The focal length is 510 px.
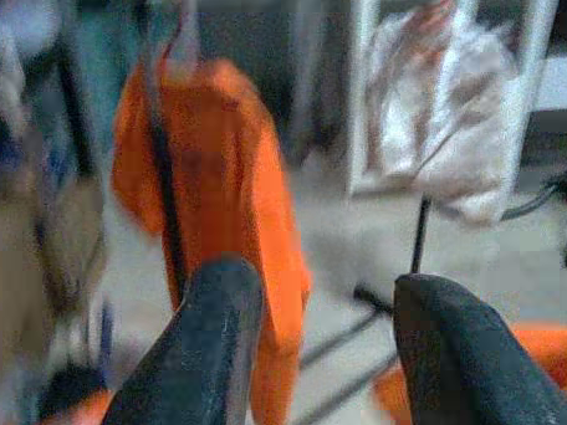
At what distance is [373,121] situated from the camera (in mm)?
1067

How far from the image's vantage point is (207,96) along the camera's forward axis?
64.3 cm

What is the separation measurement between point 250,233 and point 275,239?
0.106ft

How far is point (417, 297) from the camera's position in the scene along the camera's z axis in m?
0.089

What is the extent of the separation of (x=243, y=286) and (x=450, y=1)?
3.355 ft

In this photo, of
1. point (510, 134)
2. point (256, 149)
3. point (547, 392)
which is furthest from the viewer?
point (510, 134)

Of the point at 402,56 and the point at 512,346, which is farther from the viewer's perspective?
the point at 402,56

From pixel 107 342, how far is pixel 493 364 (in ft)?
4.193

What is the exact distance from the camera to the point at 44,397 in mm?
970

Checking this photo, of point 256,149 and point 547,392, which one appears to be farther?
point 256,149

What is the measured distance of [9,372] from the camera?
97.6 cm

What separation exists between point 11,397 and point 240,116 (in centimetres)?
71.9

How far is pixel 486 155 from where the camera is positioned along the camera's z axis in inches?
38.59

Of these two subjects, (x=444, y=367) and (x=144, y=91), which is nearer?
(x=444, y=367)

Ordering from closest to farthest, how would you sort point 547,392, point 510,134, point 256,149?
point 547,392, point 256,149, point 510,134

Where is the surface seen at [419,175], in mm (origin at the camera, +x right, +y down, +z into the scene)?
(273, -73, 1017)

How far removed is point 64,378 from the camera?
1022 millimetres

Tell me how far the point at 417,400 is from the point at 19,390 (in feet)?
3.472

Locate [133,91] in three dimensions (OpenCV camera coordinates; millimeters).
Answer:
(-206, -165, 695)

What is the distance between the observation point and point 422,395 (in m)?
0.083

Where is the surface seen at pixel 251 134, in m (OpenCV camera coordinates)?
(-0.039, -0.094, 0.619)

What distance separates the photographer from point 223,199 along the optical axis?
0.691 metres

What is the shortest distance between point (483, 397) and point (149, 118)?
664 millimetres
